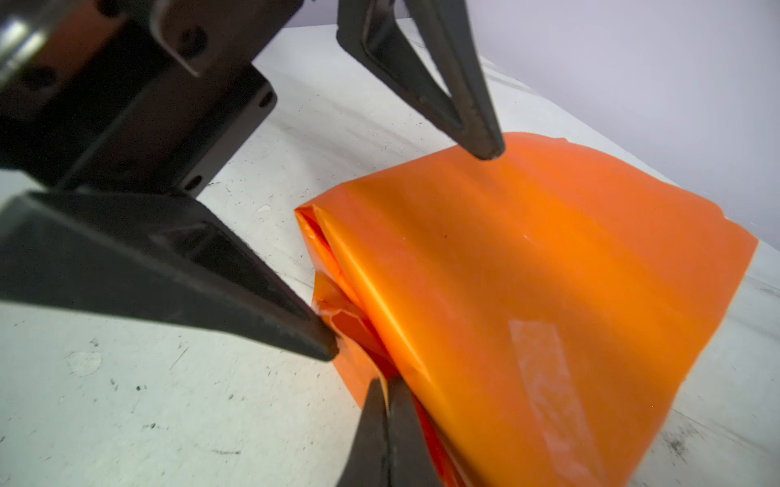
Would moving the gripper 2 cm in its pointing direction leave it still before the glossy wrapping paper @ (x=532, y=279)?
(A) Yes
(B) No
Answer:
A
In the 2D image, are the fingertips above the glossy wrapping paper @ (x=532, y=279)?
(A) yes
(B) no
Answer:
B
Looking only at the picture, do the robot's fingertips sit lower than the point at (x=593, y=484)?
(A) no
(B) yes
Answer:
A
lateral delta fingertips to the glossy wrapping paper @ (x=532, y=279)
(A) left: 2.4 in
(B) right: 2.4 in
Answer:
B
